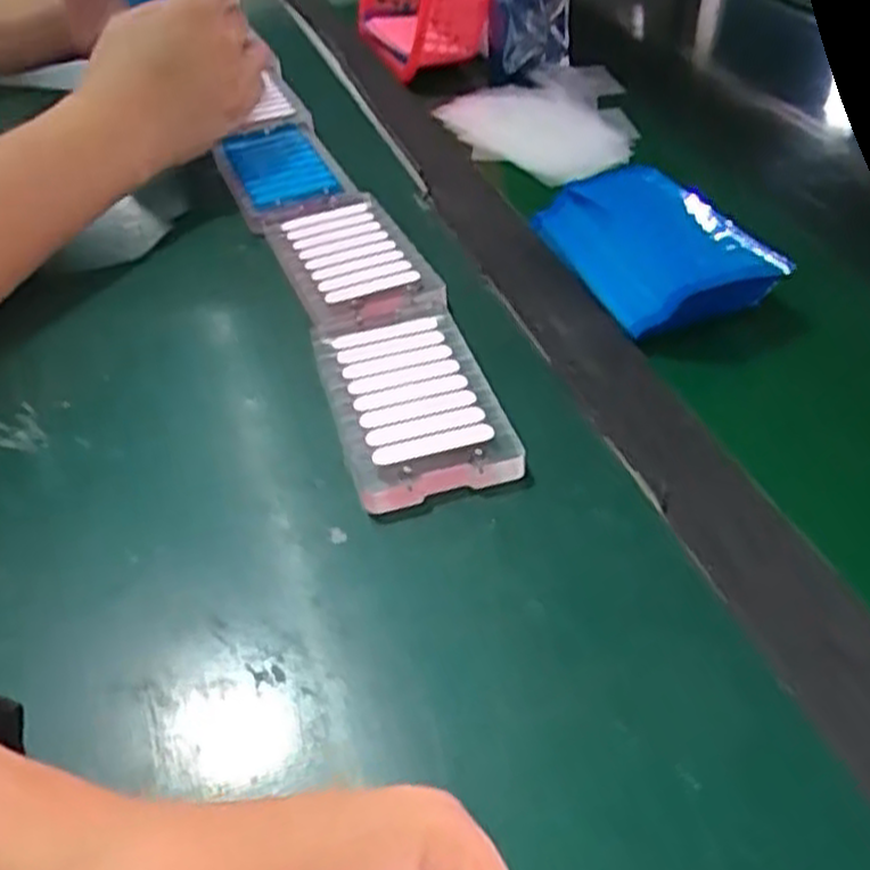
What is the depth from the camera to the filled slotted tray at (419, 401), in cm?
39.4
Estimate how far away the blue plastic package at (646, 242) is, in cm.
45.9
